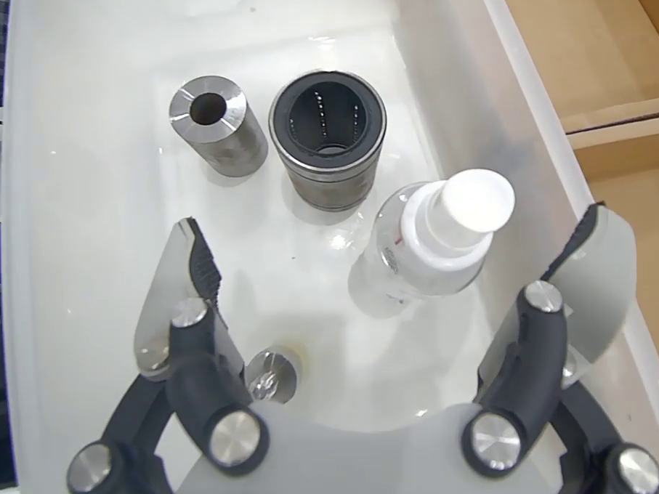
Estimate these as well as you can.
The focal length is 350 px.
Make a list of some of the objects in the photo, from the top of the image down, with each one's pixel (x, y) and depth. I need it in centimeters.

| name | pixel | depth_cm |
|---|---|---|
| silver metal cylinder | [212, 114] | 17.8 |
| silver metal cylinder | [327, 129] | 18.7 |

